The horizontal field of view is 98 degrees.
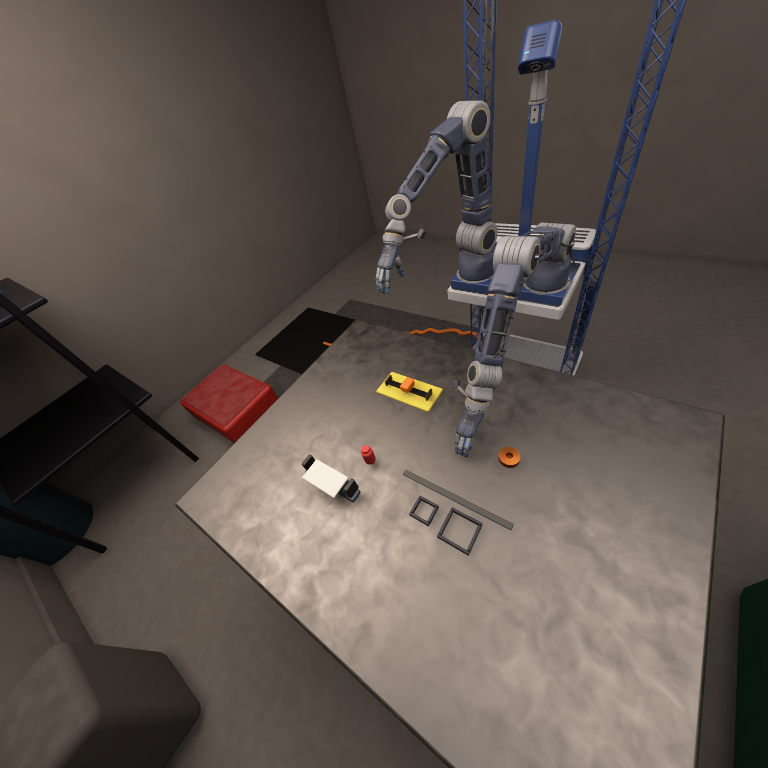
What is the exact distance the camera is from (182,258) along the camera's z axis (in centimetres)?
240.2

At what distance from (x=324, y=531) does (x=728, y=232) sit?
3.277 metres

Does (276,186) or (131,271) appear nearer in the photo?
(131,271)

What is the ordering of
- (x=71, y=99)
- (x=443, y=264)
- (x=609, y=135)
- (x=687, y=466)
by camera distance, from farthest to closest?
(x=443, y=264) → (x=609, y=135) → (x=71, y=99) → (x=687, y=466)

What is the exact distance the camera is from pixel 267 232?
2883 millimetres

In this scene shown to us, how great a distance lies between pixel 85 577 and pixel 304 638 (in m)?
1.351

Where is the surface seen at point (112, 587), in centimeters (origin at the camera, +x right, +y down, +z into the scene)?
(-142.9, 107.1, 175.6)

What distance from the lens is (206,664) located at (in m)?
1.441

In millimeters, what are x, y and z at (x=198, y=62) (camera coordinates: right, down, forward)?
(-1190, -2062, 2140)

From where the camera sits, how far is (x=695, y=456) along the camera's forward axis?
85.7 cm

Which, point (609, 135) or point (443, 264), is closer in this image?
point (609, 135)

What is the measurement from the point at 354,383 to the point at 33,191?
79.98 inches

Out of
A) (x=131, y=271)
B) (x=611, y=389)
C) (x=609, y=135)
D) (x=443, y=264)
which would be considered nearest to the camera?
(x=611, y=389)

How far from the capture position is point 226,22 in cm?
219.8

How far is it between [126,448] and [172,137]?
213.9 cm

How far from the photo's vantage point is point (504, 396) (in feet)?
3.620

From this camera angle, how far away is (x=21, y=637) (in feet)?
4.455

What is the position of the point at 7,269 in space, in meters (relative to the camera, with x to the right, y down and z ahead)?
(-1.967, -0.598, 1.744)

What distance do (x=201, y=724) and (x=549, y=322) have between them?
9.285 feet

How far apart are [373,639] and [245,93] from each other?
3303mm

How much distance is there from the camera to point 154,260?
2.265 meters

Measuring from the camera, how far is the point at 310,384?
133.5 centimetres
